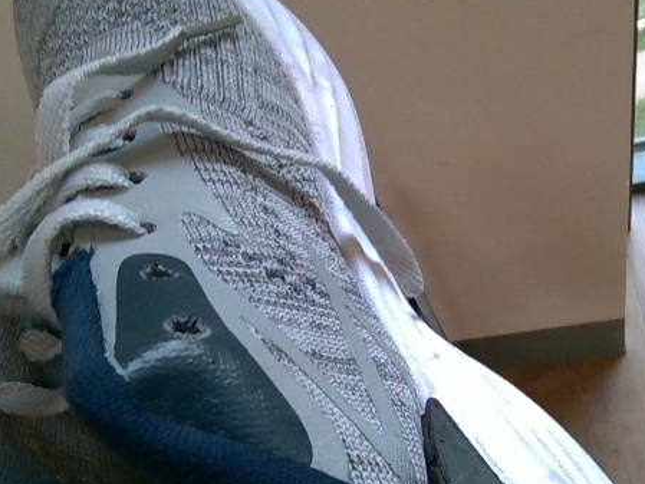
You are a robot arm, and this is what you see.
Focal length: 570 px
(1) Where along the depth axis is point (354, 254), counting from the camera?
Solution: 12.3 cm
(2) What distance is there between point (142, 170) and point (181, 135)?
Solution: 1.2 cm
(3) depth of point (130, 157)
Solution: 10.6 cm
